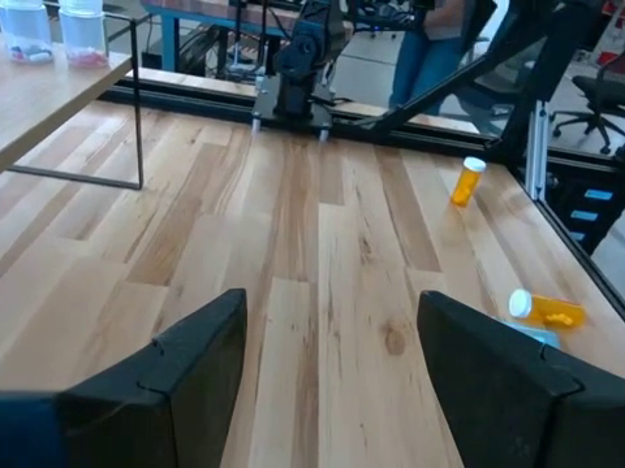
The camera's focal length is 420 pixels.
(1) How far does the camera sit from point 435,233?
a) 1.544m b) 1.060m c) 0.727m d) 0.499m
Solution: d)
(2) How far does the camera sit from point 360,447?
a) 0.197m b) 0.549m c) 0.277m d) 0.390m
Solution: c)
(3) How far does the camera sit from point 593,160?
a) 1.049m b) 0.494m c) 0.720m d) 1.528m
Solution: c)
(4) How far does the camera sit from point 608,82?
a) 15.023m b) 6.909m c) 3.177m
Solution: c)
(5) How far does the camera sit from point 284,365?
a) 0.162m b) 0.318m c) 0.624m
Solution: b)
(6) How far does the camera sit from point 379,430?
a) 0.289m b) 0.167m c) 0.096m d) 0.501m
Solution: a)
